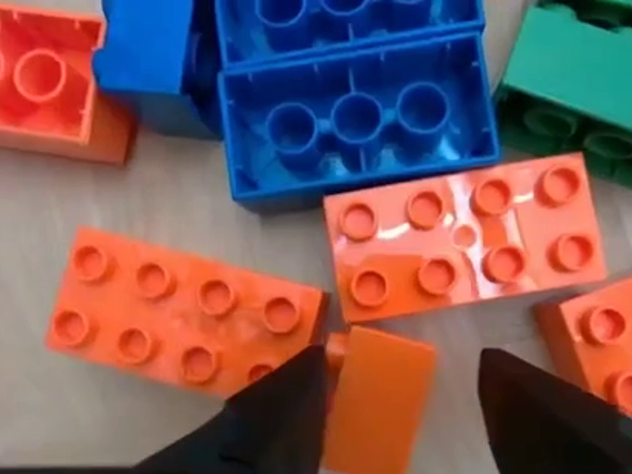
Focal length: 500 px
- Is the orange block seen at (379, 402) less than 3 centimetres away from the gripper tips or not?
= yes
